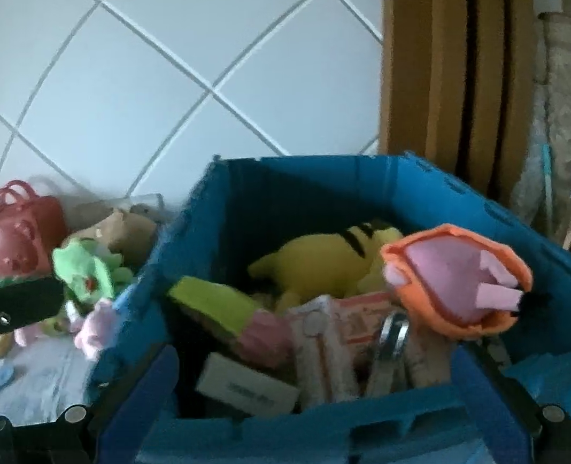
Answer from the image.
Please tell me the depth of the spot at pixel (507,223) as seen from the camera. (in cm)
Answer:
~33 cm
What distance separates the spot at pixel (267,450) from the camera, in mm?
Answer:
~131 mm
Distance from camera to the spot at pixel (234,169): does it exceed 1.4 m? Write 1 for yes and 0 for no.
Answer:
0
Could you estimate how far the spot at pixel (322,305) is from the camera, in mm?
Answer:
~274 mm
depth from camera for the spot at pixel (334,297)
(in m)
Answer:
~0.50 m
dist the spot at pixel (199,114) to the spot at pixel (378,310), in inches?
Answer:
~27 in
